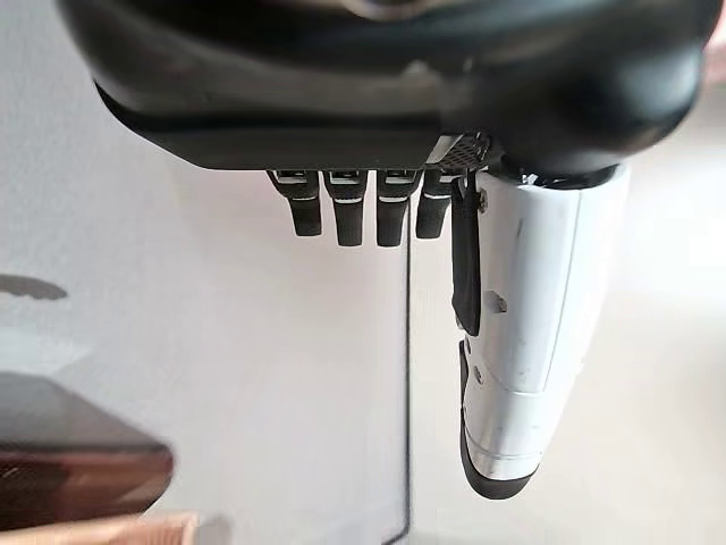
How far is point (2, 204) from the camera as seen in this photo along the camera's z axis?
0.959 feet
